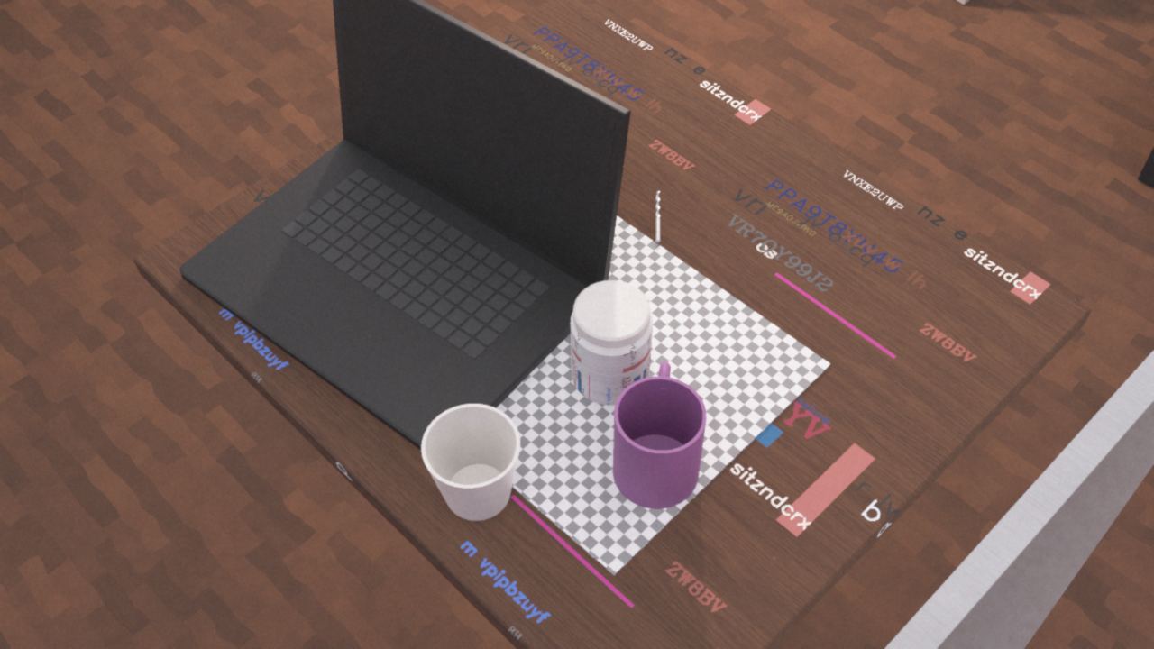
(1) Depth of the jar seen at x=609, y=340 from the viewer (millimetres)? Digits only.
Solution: 1049
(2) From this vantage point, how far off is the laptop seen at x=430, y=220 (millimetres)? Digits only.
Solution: 1255
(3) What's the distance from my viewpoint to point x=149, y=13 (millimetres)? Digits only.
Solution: 2673
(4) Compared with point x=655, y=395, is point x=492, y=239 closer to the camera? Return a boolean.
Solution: false
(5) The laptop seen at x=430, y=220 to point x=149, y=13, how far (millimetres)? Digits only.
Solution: 1719
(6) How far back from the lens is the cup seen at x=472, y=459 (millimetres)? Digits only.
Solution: 1083
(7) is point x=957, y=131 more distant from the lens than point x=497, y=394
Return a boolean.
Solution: true
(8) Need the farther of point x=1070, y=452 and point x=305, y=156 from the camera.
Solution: point x=305, y=156
